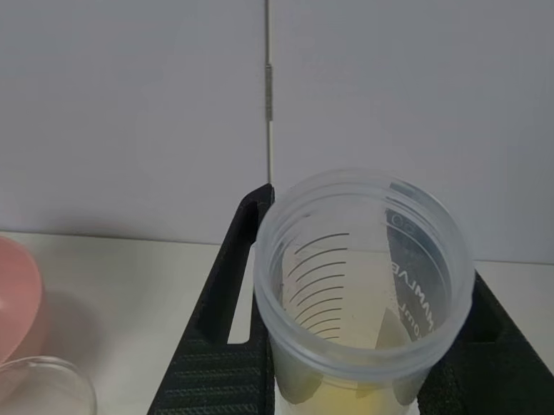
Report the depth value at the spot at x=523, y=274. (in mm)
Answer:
About 436 millimeters.
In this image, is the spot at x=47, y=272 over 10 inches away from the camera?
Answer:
Yes.
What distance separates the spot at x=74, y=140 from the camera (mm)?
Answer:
About 375 millimeters.
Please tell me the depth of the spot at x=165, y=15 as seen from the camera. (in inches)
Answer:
About 11.5 inches.
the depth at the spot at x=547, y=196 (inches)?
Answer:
About 14.7 inches.
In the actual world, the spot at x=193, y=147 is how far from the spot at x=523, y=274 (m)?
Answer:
About 0.333 meters.
